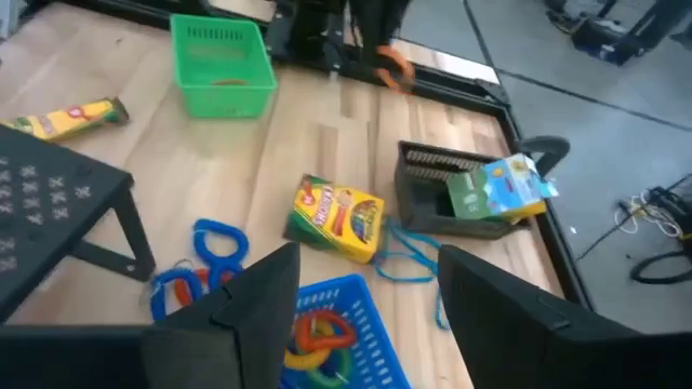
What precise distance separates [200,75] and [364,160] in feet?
0.84

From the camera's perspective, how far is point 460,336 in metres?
0.09

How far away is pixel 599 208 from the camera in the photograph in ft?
6.42

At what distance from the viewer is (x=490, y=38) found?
303.0 cm

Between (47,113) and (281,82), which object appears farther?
(281,82)

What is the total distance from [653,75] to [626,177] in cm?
230.1

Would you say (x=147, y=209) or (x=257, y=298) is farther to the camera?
(x=147, y=209)

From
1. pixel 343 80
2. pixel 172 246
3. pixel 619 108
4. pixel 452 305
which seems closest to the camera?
pixel 452 305

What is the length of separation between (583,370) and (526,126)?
2.56 meters

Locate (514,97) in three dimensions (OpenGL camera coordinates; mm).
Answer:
(1215, 703, -2477)

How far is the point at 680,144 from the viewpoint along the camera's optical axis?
2.77m

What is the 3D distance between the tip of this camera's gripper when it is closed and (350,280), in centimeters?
19.5

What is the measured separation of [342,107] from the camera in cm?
53.1

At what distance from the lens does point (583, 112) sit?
103.87 inches

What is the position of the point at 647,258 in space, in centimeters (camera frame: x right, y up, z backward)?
(155.3, -31.7, -177.2)

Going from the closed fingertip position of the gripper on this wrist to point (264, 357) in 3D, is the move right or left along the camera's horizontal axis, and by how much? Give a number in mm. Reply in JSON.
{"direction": "left", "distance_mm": 27}

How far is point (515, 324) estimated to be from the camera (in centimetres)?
6.7

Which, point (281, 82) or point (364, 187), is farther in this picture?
point (281, 82)

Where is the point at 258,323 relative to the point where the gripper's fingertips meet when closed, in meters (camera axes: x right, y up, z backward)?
(-0.027, -0.006, 0.041)

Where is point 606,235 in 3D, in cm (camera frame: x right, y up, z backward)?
(138.1, -20.1, -182.3)

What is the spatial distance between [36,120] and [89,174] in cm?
22.7

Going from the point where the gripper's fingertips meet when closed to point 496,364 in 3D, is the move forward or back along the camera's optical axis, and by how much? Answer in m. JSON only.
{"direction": "back", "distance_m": 0.035}

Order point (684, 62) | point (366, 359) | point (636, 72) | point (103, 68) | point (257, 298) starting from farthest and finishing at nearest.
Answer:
point (684, 62), point (636, 72), point (103, 68), point (366, 359), point (257, 298)

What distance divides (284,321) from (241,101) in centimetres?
39.1

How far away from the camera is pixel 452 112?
0.61m

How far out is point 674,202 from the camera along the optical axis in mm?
2092

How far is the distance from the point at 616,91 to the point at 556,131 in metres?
1.34
